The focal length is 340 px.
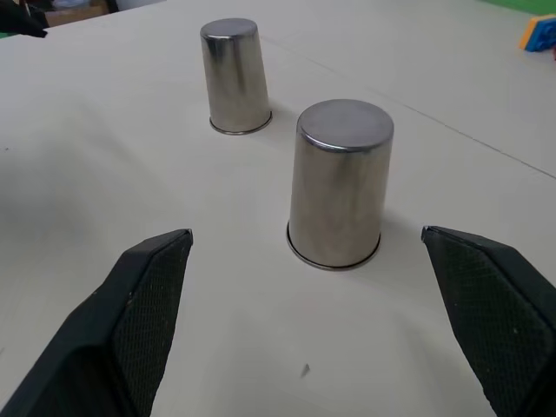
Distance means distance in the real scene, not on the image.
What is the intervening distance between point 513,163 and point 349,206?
0.169 m

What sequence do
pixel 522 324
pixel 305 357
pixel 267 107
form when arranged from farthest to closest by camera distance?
pixel 267 107 → pixel 305 357 → pixel 522 324

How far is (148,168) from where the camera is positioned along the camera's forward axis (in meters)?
0.265

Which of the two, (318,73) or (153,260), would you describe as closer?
(153,260)

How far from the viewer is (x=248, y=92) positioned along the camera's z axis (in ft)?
0.901

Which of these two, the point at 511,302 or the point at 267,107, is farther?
the point at 267,107

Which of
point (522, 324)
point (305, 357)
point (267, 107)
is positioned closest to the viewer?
point (522, 324)

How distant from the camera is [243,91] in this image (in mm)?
272

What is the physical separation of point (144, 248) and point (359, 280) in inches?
5.00

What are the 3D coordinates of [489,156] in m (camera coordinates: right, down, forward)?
(0.163, -0.039, 0.256)

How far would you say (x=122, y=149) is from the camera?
0.286 meters

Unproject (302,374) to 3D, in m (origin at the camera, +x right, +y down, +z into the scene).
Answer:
(0.012, 0.070, 0.143)

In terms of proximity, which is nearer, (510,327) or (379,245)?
(510,327)

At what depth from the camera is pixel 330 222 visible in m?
0.168

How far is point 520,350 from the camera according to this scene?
63 millimetres

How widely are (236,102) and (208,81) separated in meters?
0.027

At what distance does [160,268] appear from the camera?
77 mm

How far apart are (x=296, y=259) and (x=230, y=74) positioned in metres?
0.154

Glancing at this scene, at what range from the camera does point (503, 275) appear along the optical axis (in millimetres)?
68

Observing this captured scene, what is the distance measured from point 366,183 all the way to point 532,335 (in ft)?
0.327

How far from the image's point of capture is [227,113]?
0.934 ft

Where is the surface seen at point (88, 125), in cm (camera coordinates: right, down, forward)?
(-17.3, -7.8, 31.7)

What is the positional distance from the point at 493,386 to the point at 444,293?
0.026 m
